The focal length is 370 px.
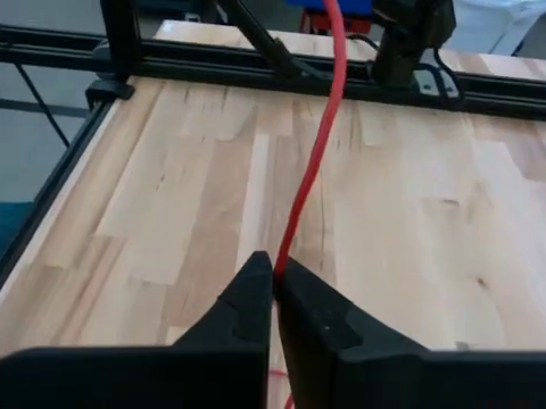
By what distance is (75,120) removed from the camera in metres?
1.557

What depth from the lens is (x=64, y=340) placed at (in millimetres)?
256

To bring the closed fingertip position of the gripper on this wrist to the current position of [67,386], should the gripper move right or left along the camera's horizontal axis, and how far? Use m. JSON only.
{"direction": "left", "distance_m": 0.020}

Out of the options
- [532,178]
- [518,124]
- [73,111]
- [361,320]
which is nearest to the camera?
[361,320]

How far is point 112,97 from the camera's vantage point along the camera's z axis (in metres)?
0.457

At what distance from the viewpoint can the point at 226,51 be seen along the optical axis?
521 mm

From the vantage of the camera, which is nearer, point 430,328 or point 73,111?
point 430,328

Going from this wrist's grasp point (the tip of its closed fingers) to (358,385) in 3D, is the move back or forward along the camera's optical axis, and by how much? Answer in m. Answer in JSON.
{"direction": "back", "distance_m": 0.057}

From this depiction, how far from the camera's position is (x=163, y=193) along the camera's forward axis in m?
0.361

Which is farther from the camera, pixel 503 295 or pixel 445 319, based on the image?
pixel 503 295

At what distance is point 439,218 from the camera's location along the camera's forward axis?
1.259 feet

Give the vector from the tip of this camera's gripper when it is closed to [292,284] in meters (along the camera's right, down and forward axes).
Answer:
(0.004, -0.001, -0.025)

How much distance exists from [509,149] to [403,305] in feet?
0.935

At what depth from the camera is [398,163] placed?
434mm

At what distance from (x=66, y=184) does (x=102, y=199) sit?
0.148 feet

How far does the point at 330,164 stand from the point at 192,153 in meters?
0.154

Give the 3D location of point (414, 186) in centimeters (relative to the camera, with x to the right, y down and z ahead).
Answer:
(15.0, -1.9, 41.0)

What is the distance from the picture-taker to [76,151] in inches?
15.21

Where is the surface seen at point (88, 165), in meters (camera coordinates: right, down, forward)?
(-0.197, -0.042, 0.375)

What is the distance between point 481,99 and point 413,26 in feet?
0.492

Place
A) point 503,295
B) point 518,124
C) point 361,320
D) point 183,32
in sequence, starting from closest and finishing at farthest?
point 361,320, point 503,295, point 518,124, point 183,32

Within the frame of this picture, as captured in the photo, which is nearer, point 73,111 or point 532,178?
point 532,178

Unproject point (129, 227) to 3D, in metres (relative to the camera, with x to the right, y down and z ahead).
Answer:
(-0.133, 0.022, 0.329)

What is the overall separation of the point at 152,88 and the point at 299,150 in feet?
0.719

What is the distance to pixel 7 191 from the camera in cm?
126.8

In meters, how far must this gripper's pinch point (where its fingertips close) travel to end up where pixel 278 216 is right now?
0.251

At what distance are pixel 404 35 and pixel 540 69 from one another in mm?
309
